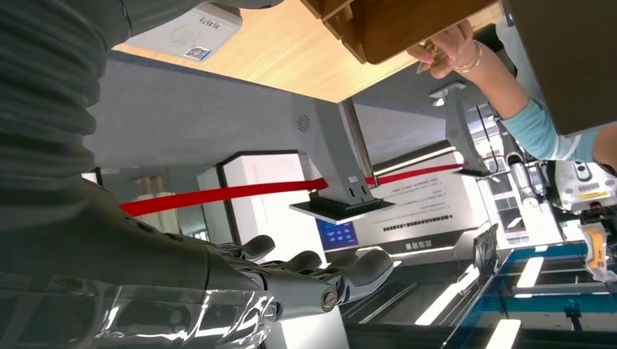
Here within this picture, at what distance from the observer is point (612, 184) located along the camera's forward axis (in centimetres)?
166.0

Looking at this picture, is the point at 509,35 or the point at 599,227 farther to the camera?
the point at 599,227

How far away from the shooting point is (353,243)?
910.2 centimetres

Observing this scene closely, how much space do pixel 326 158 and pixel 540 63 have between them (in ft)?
4.176

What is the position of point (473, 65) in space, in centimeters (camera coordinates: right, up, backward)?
(32.9, 22.6, -61.8)

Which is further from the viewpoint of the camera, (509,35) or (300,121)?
(300,121)

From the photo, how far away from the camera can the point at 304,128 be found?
163.2 centimetres

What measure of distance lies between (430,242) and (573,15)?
836.0 centimetres

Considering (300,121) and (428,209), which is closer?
(300,121)

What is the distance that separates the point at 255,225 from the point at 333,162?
2.344 m

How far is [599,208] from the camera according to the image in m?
1.711

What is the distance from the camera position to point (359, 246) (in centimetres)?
913.4

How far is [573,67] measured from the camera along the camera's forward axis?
25.8 cm

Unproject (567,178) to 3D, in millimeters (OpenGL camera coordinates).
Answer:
(1476, 0, -1763)

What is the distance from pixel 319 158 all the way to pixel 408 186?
23.244 feet

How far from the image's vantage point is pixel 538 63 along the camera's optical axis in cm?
27.7

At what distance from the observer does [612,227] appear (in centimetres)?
162.9

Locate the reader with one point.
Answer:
(182, 30)
